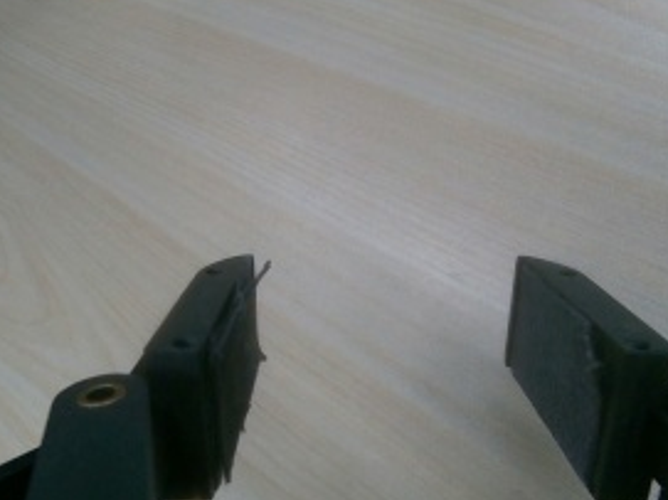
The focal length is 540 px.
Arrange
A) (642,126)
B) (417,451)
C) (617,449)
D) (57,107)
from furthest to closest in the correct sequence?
(57,107) → (642,126) → (417,451) → (617,449)

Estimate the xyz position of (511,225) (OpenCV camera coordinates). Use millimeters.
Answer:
(49, -7, 148)

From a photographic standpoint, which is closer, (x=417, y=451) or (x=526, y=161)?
(x=417, y=451)

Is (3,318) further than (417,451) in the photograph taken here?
Yes

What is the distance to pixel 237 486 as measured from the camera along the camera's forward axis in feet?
0.452

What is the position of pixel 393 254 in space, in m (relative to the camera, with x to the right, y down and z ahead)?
(0.017, 0.001, 0.155)

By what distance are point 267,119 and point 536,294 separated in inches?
5.02

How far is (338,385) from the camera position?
0.142m

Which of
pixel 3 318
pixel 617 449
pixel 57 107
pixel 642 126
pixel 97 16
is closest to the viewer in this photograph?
pixel 617 449

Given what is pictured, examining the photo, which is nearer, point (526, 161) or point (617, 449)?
point (617, 449)

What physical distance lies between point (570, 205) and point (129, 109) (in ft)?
0.551

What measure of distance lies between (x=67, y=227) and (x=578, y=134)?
17.5 cm

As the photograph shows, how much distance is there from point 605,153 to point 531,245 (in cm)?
3.5

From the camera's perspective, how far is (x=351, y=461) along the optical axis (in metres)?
0.133

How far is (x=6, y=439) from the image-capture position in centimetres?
16.4

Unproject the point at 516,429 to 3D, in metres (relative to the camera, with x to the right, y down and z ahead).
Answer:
(0.043, 0.043, 0.126)

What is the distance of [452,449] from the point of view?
0.128 meters

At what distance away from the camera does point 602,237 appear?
14.0 cm

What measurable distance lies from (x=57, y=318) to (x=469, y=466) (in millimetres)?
138

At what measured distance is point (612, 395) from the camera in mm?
69

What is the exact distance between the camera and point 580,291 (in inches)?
3.30

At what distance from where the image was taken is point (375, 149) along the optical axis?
17.3 cm

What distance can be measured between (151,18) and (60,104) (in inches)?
2.16
